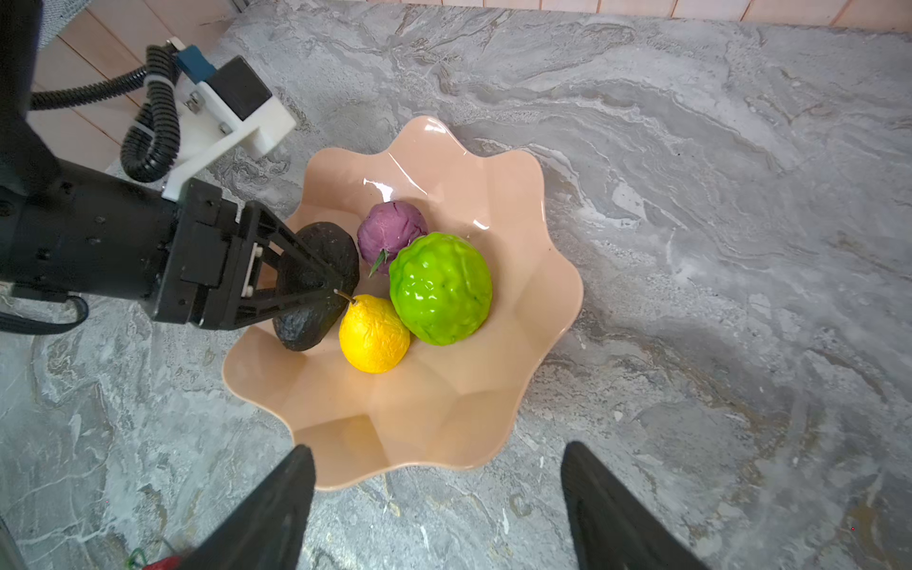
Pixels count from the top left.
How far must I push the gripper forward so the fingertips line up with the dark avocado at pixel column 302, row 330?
12.5cm
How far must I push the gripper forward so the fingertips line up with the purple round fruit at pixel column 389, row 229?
17.0cm
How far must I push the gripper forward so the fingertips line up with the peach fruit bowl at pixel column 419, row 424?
8.2cm
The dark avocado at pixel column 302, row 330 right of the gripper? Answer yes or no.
No
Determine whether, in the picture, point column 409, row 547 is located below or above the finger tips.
Below
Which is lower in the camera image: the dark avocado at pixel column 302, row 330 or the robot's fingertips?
The robot's fingertips
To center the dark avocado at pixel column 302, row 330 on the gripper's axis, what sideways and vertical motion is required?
Left: 9.0cm and down: 4.4cm
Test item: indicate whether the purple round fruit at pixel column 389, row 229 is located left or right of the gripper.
Left
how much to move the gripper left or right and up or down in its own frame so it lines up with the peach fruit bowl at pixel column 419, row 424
Left: 0.7cm and down: 8.3cm
